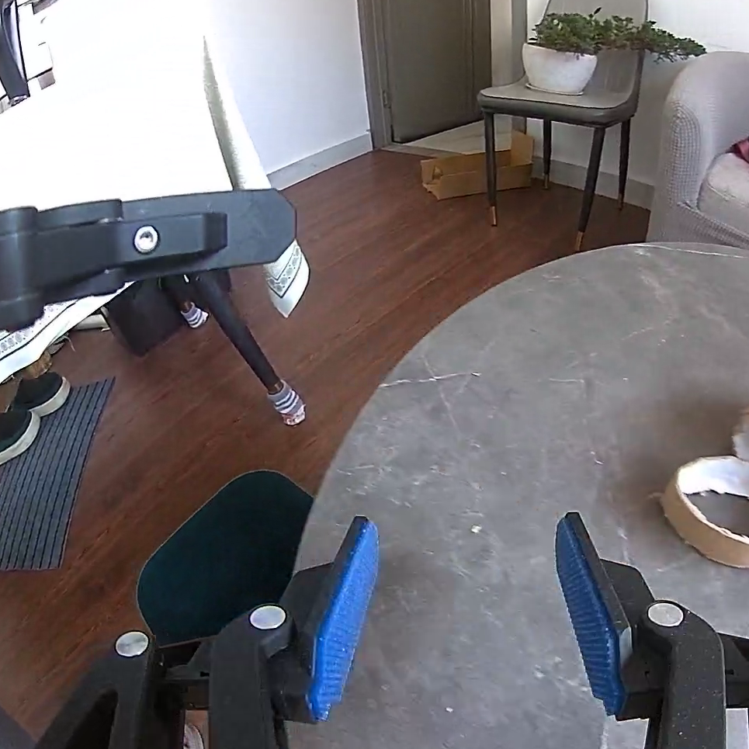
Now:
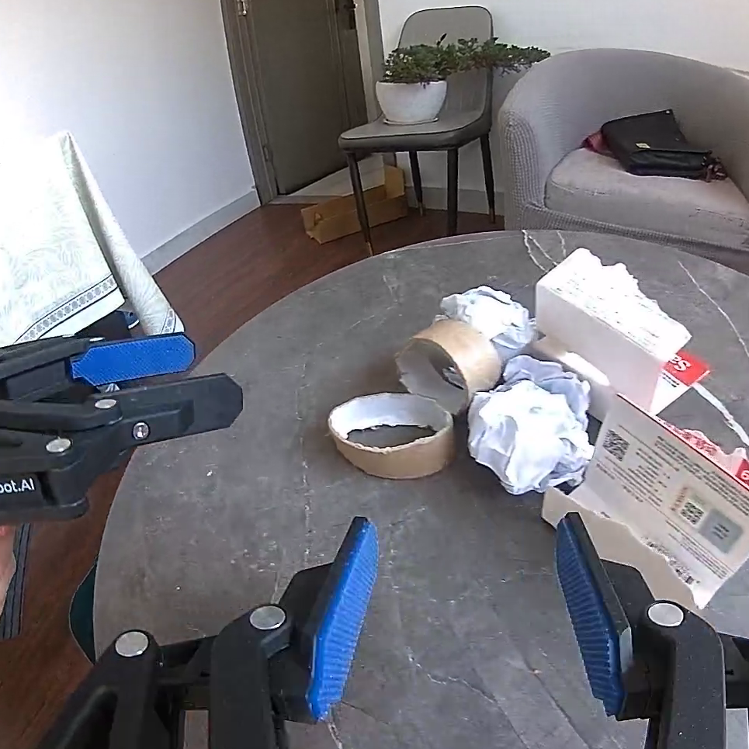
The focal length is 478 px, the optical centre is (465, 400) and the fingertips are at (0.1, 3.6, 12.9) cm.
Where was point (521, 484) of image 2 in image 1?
out of view
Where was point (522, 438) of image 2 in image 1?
out of view
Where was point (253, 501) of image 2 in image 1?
[559, 581]
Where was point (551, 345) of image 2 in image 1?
out of view
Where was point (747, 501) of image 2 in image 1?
out of view
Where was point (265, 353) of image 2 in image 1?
[518, 351]
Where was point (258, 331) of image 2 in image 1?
[500, 317]
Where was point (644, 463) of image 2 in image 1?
out of view
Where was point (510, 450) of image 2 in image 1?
out of view
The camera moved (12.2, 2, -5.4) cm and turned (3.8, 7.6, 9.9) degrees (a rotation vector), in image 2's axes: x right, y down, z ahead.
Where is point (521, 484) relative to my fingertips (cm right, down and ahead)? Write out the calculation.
Same point in image 1: out of view, so can't triangulate
Depth: about 18.5 cm
Right of the camera = (x - centre x) * depth / focal length = (521 - 465) * 18.5 / 478 = 2.2 cm
Down from the camera = (y - centre y) * depth / focal length = (484 - 400) * 18.5 / 478 = 3.3 cm
Offset = (right, down, depth) - fingertips = (2.2, 3.3, 18.5) - (0.1, 3.6, 12.9) = (2.1, -0.3, 5.6) cm
Would the fingertips close on that exact spot? no
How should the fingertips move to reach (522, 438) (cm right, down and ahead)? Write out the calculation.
Same point in image 1: out of view, so can't triangulate
Depth: about 18.0 cm
Right of the camera = (x - centre x) * depth / focal length = (522 - 465) * 18.0 / 478 = 2.1 cm
Down from the camera = (y - centre y) * depth / focal length = (438 - 400) * 18.0 / 478 = 1.4 cm
Offset = (right, down, depth) - fingertips = (2.1, 1.4, 18.0) - (0.1, 3.6, 12.9) = (2.0, -2.2, 5.1) cm
Would the fingertips close on that exact spot? no
